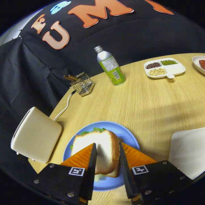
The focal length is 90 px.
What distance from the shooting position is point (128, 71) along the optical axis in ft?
1.440

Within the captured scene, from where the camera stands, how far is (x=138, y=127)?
0.201 meters

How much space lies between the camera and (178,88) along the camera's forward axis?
0.198 m

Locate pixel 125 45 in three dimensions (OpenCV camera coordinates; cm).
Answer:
(13.7, -41.3, 46.5)

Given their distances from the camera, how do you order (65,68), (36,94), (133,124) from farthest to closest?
(65,68)
(36,94)
(133,124)

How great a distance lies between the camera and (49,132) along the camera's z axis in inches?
11.75

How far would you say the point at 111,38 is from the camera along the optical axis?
45.3cm

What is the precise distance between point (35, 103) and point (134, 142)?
0.995 m

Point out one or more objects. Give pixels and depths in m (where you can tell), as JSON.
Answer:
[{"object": "plate", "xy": [127, 133], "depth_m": 0.176}, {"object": "toaster", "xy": [35, 138], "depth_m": 0.242}, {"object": "top bread", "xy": [106, 158], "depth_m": 0.110}, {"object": "greens", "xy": [94, 129]}, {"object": "white tray", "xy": [196, 149]}]

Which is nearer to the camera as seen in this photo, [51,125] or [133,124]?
[133,124]

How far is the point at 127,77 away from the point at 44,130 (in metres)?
0.419

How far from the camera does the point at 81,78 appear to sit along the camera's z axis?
18.44 inches

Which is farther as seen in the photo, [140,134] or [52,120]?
[52,120]

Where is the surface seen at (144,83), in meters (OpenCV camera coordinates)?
(0.148, -0.078, 0.300)

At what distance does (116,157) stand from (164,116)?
151 millimetres

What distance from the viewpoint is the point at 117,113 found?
27.3 cm

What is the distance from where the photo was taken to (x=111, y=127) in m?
0.219

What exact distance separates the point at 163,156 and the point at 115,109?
20.9 cm
